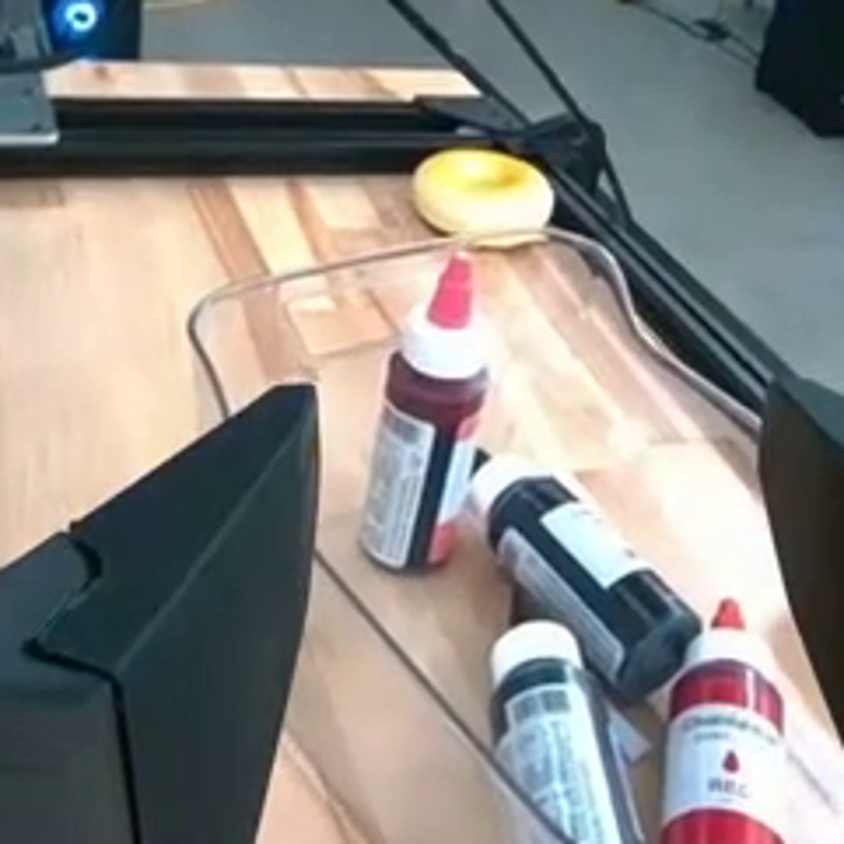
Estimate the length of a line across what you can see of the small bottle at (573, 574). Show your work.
True size ≈ 3.9 cm
Edges: (534, 611), (618, 532)
Size in pixels = √((618 − 534)² + (611 − 532)²) = 115 px
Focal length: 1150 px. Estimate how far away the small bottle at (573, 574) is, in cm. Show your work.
Distance = focal length × true size / size in pixels = 1150 × 3.9 / 115 = 39.0 cm
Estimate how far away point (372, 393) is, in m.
0.511
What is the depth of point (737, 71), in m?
4.095
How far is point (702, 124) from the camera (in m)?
3.579
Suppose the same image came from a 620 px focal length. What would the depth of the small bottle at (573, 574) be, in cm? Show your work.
Distance = focal length × true size / size in pixels = 620 × 3.9 / 115 = 21.0 cm
